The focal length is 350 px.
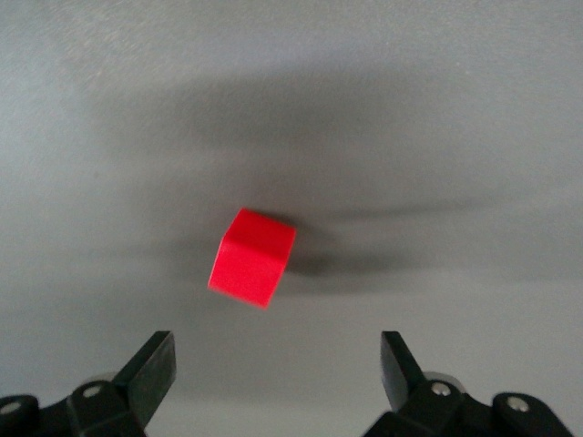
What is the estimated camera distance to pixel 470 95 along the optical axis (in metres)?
0.160

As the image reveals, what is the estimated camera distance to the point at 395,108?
16.8 centimetres

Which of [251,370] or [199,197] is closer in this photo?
[199,197]

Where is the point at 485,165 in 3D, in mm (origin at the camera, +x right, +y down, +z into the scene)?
(95, -27, 174)

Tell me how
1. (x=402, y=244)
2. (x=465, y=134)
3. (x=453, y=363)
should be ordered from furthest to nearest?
1. (x=453, y=363)
2. (x=402, y=244)
3. (x=465, y=134)

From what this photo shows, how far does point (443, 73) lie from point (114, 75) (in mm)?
162

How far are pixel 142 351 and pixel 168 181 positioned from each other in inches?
4.13

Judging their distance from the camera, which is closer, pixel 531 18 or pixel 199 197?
pixel 531 18

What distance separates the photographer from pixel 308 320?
0.242 meters

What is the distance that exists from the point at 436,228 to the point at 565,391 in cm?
16.0

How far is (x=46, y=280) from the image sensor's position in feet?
0.866

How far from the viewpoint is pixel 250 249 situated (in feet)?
0.590

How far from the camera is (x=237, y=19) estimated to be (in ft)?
0.524

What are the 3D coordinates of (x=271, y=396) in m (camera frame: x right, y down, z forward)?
(-0.019, 0.146, 0.289)

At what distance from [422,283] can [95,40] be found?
222 mm

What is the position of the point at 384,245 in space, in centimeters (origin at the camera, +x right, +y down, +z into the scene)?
(5.3, 1.5, 20.5)

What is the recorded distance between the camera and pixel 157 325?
0.882ft

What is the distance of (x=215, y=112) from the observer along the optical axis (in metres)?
0.182

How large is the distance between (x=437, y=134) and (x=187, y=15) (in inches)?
5.15

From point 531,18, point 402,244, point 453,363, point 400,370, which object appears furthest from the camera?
point 453,363

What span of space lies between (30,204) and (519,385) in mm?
354

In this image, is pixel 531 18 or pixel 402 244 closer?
pixel 531 18

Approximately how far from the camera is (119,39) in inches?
6.75
